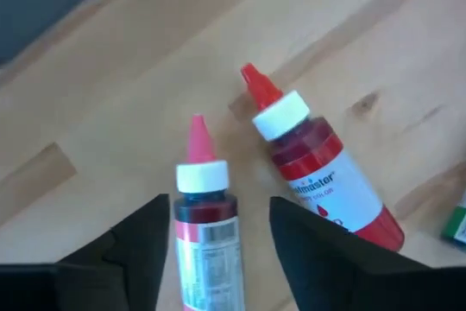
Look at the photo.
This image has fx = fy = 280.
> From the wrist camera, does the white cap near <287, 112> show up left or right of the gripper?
It's right for the white cap near <287, 112>.
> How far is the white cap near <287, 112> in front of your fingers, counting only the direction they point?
0.040 meters more.
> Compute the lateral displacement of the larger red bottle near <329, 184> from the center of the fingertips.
0.055 meters right, roughly.
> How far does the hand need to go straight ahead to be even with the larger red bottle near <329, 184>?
0.026 meters.
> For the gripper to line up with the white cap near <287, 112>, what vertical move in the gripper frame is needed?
Estimate: 0.030 meters up.
